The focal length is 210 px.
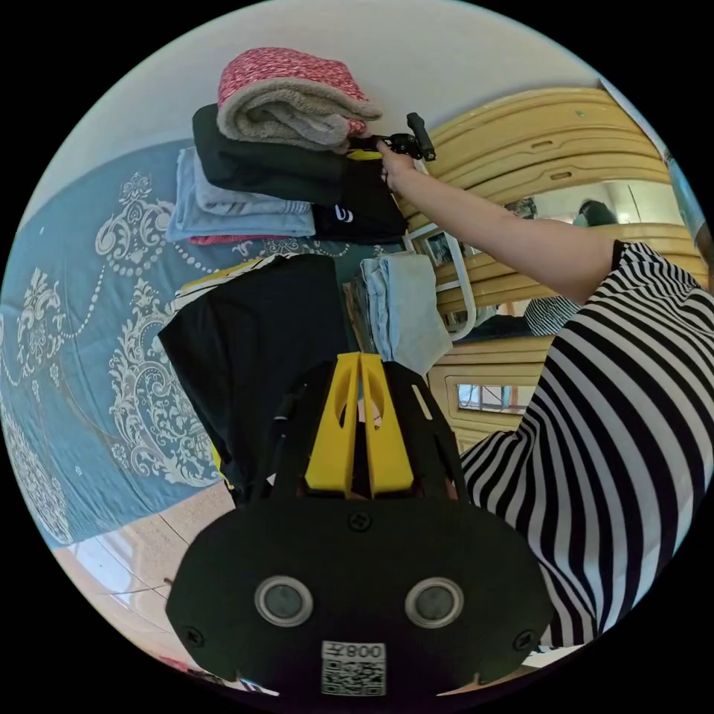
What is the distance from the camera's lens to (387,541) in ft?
0.142

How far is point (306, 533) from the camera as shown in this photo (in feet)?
0.144

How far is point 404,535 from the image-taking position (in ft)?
0.146
